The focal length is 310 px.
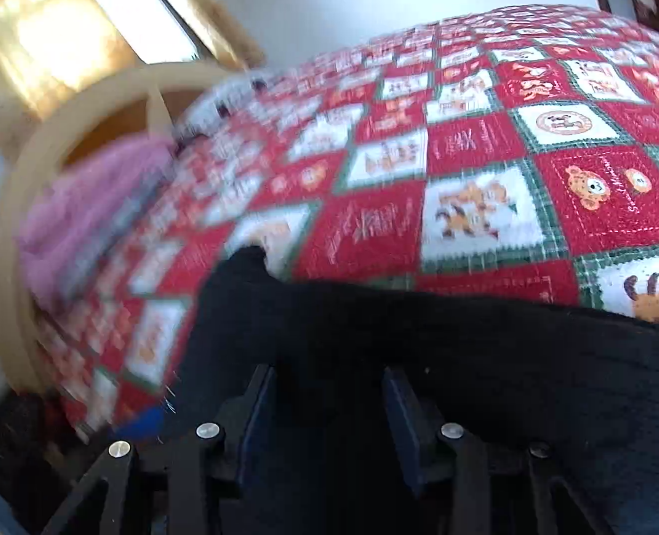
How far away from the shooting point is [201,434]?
6.7 centimetres

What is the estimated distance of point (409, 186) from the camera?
0.709 ft

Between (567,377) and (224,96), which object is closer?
(567,377)

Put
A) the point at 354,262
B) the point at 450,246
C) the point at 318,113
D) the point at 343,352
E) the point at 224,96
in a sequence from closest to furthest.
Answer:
the point at 343,352 < the point at 450,246 < the point at 354,262 < the point at 318,113 < the point at 224,96

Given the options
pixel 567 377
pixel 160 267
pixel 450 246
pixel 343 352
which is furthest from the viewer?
pixel 160 267

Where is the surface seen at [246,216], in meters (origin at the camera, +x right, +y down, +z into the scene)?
(-0.081, -0.051, 0.292)

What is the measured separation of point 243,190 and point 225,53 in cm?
162.2

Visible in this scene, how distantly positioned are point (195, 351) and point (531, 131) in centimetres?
28.5

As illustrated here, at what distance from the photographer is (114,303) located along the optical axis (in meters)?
0.354

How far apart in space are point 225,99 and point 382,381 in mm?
1208

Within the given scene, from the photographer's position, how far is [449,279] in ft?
0.487

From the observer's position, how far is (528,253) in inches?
5.13

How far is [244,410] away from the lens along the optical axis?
0.082 m

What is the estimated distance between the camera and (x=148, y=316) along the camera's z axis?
0.272 m

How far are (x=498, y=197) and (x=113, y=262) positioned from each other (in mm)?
616

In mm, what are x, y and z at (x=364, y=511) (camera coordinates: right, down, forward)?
(13, 86, 84)

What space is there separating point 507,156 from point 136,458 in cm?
25.6

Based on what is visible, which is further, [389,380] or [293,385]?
[293,385]

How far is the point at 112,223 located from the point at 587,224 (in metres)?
0.828

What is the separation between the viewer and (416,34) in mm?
663

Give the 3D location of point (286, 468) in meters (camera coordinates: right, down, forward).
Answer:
(-0.018, 0.081, 0.104)

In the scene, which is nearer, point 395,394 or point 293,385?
point 395,394

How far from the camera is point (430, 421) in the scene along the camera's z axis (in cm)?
7.6
